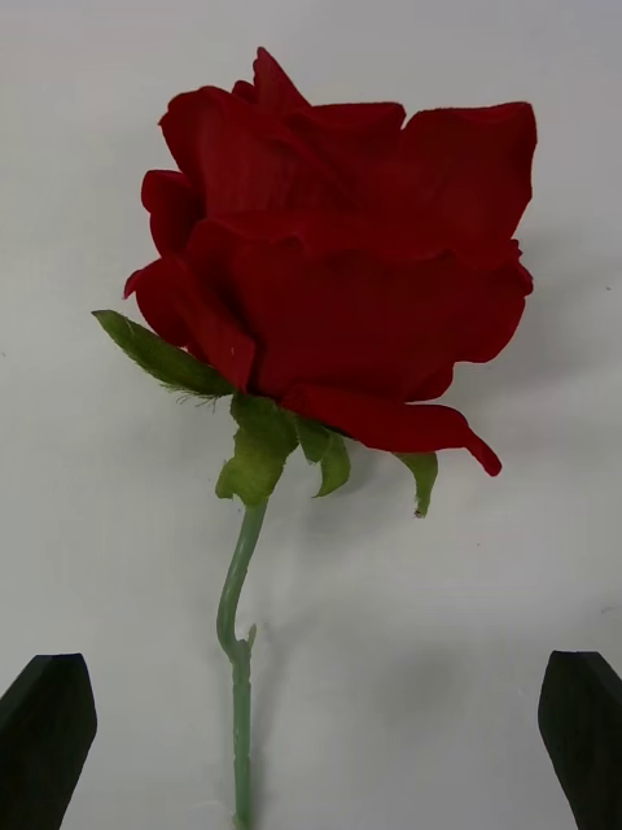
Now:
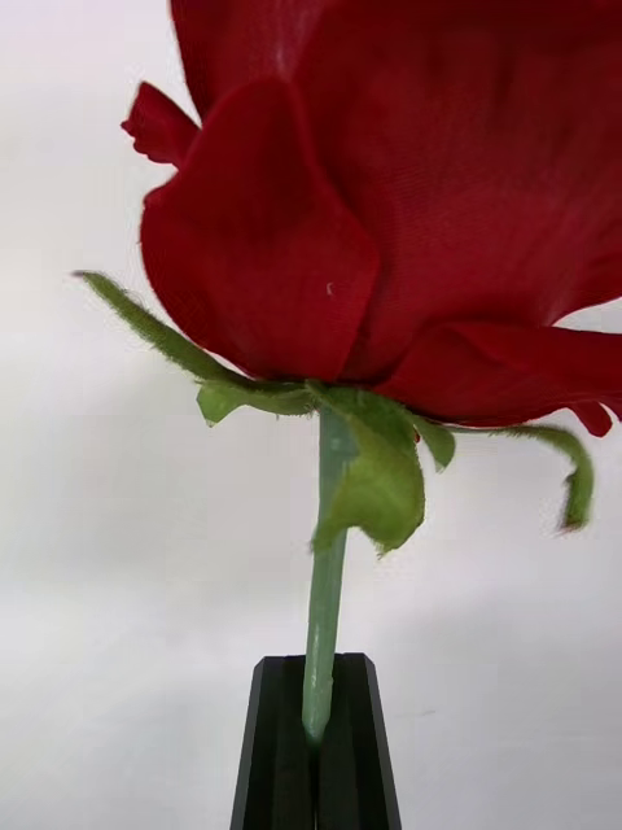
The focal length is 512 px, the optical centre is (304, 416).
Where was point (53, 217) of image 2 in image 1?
[145, 62]
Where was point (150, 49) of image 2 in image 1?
out of view
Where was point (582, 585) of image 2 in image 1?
out of view
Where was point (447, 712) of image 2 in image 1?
out of view
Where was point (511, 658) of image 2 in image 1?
out of view
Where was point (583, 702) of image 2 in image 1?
out of view
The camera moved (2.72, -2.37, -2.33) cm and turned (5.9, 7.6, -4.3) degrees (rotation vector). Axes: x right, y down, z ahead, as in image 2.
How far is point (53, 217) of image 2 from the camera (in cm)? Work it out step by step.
In image 1: (145, 62)
Lens distortion: too large to triangulate
Depth by eye ≈ 17.4 cm
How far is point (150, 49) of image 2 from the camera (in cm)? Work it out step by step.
In image 1: out of view, so can't triangulate
Depth by eye ≈ 17.3 cm
